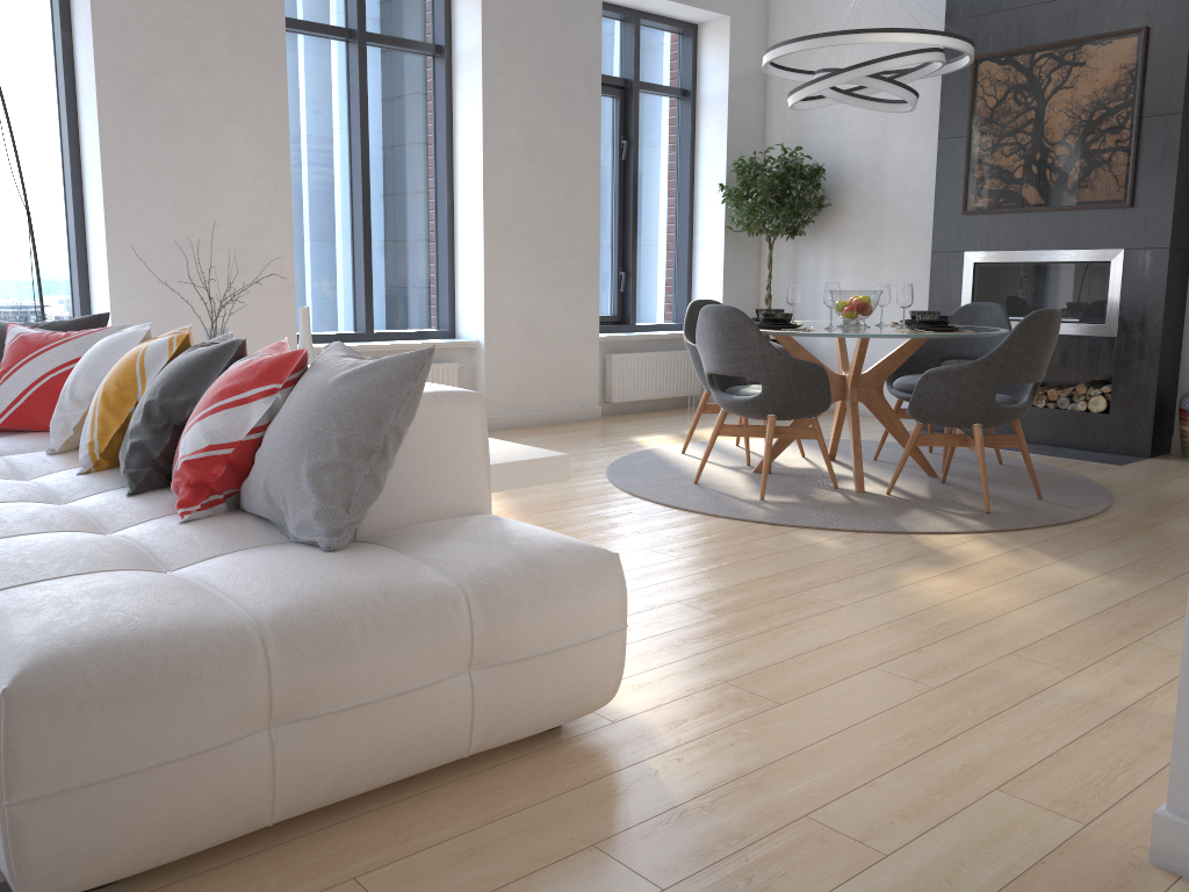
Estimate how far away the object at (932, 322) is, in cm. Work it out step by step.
Opposite edges: (905, 322), (959, 327)
Real size: about 25.7 cm
Size in the image = sqrt((959 - 905)^2 + (327 - 322)^2) = 54 px
Focal length: about 1030 px
Depth = focal length * real size / size in the image = 1030 * 25.7 / 54 = 490.2 cm
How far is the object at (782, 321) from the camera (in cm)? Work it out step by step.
Opposite edges: (754, 319), (802, 322)
Real size: about 22.9 cm
Size in the image = sqrt((802 - 754)^2 + (322 - 319)^2) = 48 px
Depth = focal length * real size / size in the image = 1030 * 22.9 / 48 = 491.4 cm
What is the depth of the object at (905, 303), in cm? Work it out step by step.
Opposite edges: (903, 283), (903, 326)
Real size: about 21.3 cm
Size in the image = 326 - 283 = 43 px
Depth = focal length * real size / size in the image = 1030 * 21.3 / 43 = 510.2 cm
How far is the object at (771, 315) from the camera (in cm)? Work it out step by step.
Opposite edges: (756, 316), (792, 316)
Real size: about 20.2 cm
Size in the image = 792 - 756 = 36 px
Depth = focal length * real size / size in the image = 1030 * 20.2 / 36 = 577.9 cm
